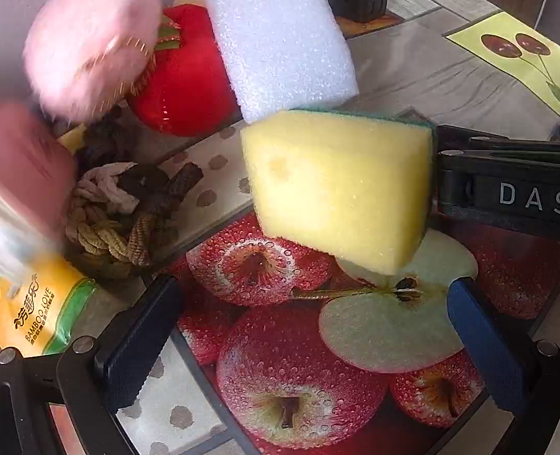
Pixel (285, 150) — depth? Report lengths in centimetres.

9.0 centimetres.

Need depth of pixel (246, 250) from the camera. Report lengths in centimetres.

12.1 centimetres.

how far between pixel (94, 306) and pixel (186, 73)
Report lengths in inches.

4.1 inches.

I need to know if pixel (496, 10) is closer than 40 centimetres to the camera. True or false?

True.

